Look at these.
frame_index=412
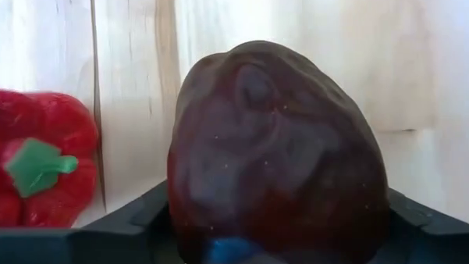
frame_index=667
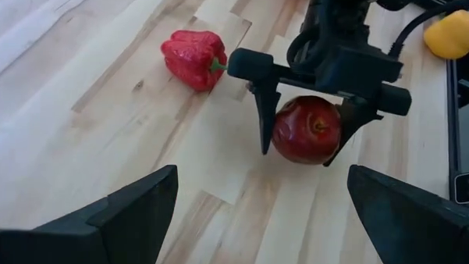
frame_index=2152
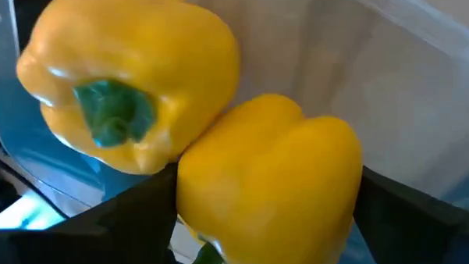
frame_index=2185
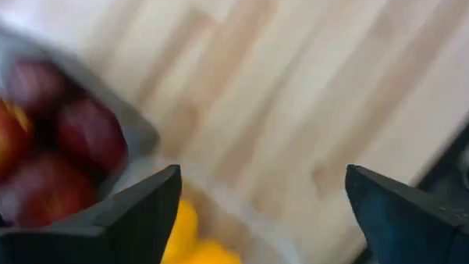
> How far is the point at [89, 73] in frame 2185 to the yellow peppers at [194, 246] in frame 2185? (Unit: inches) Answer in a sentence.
Measured in 3D, the distance from the point at [89, 73] in frame 2185 to the yellow peppers at [194, 246] in frame 2185 is 9.4 inches.
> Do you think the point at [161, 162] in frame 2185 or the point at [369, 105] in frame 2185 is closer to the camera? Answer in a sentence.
Of the point at [161, 162] in frame 2185 and the point at [369, 105] in frame 2185, the one in front from the camera's view is the point at [369, 105] in frame 2185.
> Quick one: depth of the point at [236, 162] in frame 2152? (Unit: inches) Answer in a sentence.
From where the picture was taken, the point at [236, 162] in frame 2152 is about 3.3 inches away.
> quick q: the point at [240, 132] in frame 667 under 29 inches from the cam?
yes
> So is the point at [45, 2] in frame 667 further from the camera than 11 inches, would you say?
yes
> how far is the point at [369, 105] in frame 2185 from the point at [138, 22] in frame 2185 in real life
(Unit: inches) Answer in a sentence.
The actual distance between the point at [138, 22] in frame 2185 and the point at [369, 105] in frame 2185 is close to 11.0 inches.
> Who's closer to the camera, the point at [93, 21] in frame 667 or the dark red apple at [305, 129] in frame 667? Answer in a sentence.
In the comparison between the point at [93, 21] in frame 667 and the dark red apple at [305, 129] in frame 667, the closer to the camera is the dark red apple at [305, 129] in frame 667.
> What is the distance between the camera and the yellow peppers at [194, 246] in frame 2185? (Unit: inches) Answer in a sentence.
The camera's distance to the yellow peppers at [194, 246] in frame 2185 comes out to 10.2 inches.
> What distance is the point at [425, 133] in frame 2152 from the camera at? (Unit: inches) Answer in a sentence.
The photo places the point at [425, 133] in frame 2152 at a depth of 6.1 inches.
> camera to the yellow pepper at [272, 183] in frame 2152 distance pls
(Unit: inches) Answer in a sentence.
Relative to the camera, the yellow pepper at [272, 183] in frame 2152 sits at a depth of 3.1 inches.
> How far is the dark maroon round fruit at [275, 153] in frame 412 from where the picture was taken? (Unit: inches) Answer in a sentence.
Measured from the camera, the dark maroon round fruit at [275, 153] in frame 412 is 2.4 inches away.
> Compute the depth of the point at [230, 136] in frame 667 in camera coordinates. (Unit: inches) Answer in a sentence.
The point at [230, 136] in frame 667 is at a depth of 12.6 inches.
